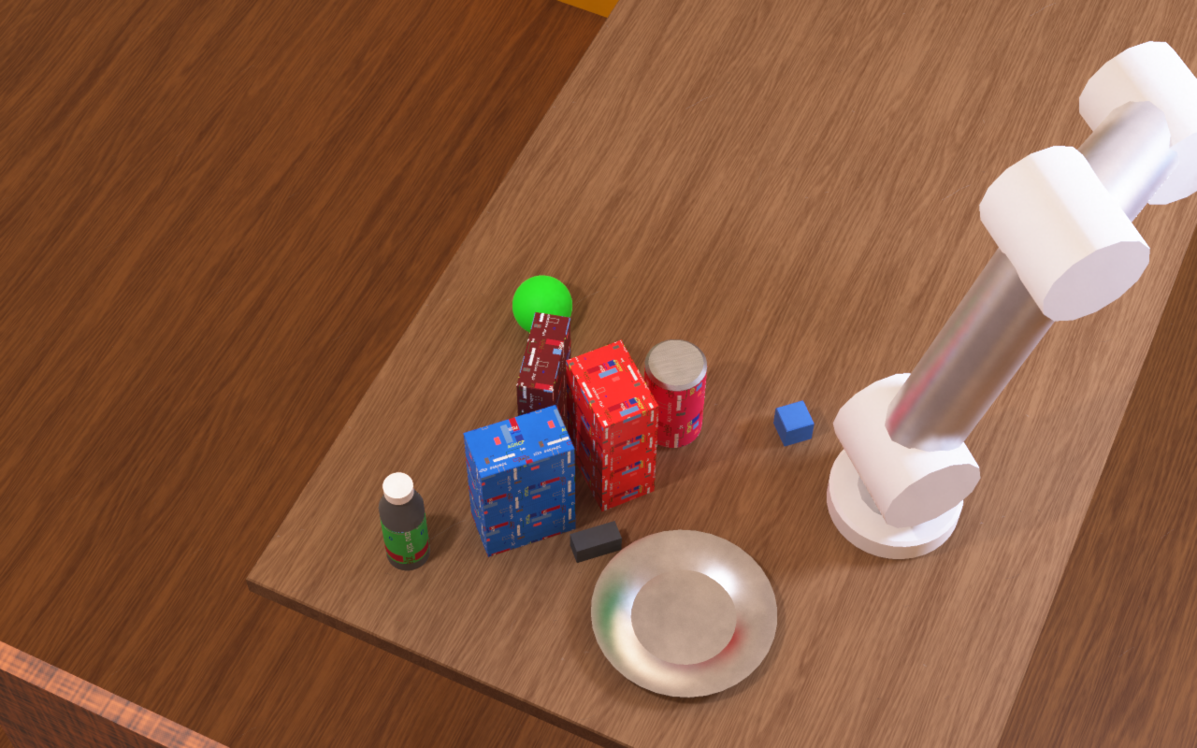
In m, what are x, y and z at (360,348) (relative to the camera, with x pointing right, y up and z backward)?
(-0.404, 0.044, -3.320)

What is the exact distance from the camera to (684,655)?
200.2 cm

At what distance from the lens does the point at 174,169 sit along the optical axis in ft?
11.605

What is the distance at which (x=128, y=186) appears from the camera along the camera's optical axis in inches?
138.38

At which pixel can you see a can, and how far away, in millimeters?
(677, 390), 2047 millimeters

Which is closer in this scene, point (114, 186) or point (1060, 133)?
point (1060, 133)

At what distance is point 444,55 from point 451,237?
1.425ft

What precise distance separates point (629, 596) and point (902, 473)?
1.026 ft

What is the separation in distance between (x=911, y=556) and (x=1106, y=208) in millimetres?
481

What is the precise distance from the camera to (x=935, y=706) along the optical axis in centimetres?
197.7

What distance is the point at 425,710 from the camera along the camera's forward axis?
295.0 centimetres

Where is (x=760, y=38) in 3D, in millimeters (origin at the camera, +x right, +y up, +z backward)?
(206, 426, -2489)

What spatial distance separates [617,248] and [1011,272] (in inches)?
24.38

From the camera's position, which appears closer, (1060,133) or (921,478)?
(921,478)

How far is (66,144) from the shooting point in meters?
3.569

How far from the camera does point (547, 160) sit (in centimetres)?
237.5

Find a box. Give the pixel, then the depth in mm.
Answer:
(612,424), 1964 mm

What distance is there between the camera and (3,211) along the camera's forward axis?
137.05 inches
